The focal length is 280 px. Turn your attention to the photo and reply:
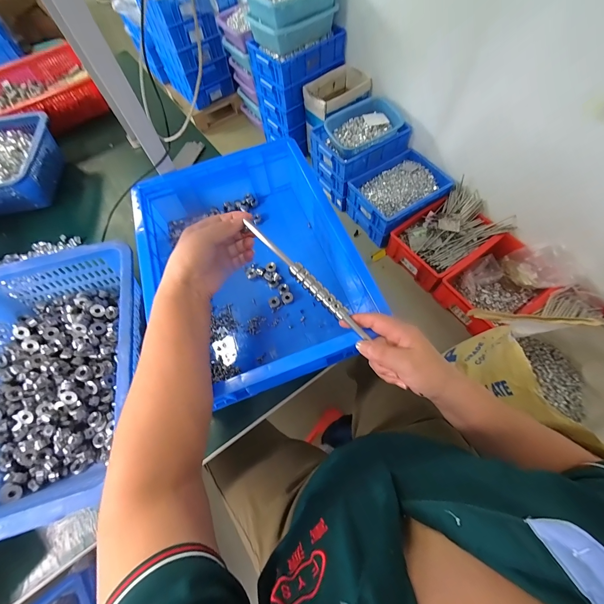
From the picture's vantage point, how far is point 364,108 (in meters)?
1.45

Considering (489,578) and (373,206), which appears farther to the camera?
(373,206)

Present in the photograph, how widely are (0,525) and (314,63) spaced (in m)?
1.89

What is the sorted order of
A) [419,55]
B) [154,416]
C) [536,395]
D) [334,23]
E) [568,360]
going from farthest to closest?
[334,23]
[419,55]
[568,360]
[536,395]
[154,416]

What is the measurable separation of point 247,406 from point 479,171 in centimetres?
143.4

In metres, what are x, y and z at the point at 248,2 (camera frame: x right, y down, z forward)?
(-0.244, -1.365, 1.267)

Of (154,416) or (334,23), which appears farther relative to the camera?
(334,23)

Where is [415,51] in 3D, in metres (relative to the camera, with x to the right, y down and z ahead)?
(0.491, -1.079, 1.200)

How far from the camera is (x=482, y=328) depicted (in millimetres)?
1106

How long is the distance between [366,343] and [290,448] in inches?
14.18

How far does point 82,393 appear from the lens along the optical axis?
0.41m

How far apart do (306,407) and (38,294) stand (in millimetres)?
946

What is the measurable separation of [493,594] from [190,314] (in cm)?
31.9

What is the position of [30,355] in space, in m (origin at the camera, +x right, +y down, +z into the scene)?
(-0.403, 0.079, 0.414)

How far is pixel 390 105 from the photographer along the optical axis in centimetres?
138.1

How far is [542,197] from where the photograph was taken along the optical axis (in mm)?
1030

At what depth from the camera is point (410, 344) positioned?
31.4 cm

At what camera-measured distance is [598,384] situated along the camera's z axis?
2.453 ft

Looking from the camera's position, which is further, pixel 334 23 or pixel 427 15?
pixel 334 23

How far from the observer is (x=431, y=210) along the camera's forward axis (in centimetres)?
138.9

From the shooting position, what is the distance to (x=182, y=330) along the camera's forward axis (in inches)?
11.95

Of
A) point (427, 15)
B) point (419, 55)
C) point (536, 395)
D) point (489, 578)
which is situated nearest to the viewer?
point (489, 578)

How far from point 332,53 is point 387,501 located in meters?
1.92
